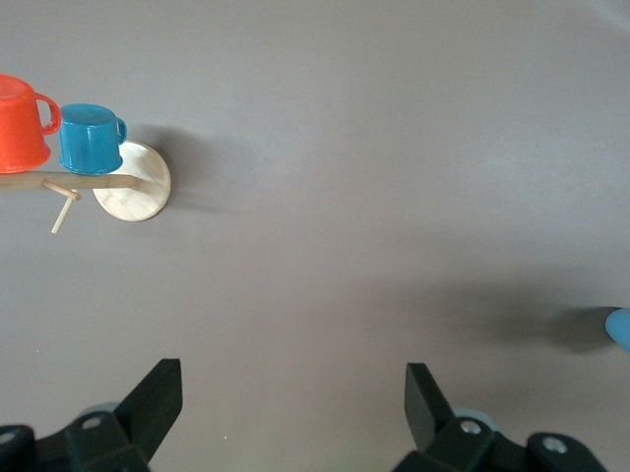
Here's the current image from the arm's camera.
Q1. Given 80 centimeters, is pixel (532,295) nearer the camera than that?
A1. yes

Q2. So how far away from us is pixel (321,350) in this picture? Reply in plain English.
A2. The scene depth at pixel (321,350) is 66.1 centimeters.

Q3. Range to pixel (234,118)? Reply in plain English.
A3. The camera's distance to pixel (234,118) comes out to 60.9 centimeters.

